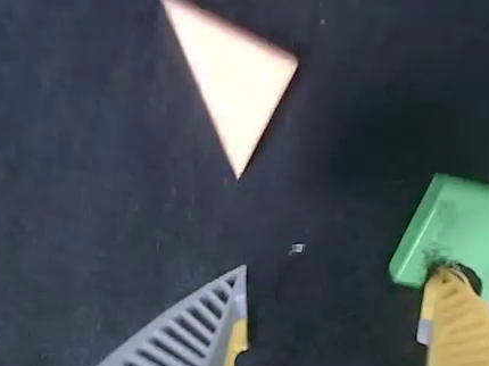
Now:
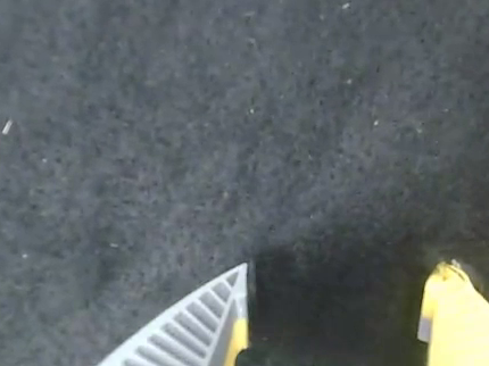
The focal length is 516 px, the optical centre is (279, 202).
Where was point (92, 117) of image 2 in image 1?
out of view
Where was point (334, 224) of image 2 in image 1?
hidden
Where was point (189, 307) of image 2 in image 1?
on the gripper
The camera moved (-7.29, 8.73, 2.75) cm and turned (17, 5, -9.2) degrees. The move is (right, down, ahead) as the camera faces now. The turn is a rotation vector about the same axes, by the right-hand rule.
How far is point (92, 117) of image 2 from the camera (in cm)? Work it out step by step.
Match in image 1: out of view, so can't triangulate
Depth by eye ≈ 11.9 cm
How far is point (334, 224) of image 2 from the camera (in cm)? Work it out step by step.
Match in image 1: hidden, so can't triangulate
Depth by eye ≈ 12.5 cm
